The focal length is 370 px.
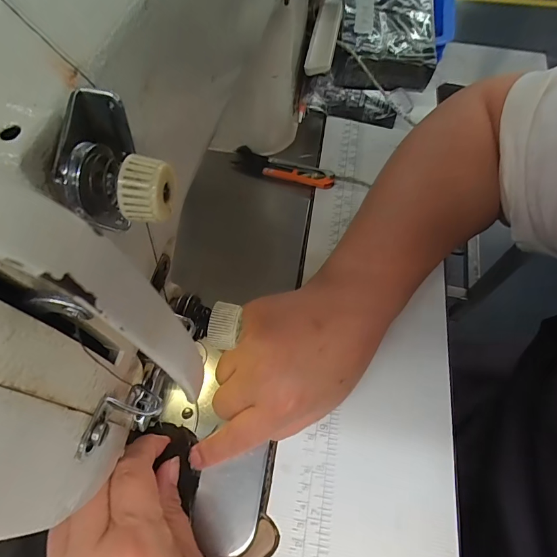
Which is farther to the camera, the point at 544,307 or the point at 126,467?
the point at 544,307

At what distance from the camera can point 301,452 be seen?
24.9 centimetres

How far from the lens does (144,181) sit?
0.261 ft

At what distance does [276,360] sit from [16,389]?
0.475ft

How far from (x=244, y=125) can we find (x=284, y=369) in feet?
0.776

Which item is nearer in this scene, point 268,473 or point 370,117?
point 268,473

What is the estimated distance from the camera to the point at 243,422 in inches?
8.55

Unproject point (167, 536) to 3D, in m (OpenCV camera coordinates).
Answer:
(-0.054, 0.125, 0.180)

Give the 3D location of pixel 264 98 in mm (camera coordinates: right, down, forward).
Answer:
(-12, -159, 328)

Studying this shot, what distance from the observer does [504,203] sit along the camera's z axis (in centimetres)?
28.1

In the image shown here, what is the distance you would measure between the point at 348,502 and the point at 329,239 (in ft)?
0.655

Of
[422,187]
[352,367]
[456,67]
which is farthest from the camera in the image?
[456,67]

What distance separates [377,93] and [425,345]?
0.259m

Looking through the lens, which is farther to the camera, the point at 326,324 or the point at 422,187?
the point at 422,187

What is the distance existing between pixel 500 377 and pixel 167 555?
1.235ft

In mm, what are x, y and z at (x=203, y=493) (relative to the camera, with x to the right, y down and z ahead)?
(-48, 137, 237)

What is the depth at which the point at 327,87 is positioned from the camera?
1.246 feet

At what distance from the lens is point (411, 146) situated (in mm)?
299

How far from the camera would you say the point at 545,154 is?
25.0cm

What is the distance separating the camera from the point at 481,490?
350mm

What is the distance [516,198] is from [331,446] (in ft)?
0.719

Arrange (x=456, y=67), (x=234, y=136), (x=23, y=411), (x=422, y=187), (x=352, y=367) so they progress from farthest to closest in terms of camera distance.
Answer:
(x=456, y=67)
(x=234, y=136)
(x=422, y=187)
(x=352, y=367)
(x=23, y=411)

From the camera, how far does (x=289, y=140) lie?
1.266ft
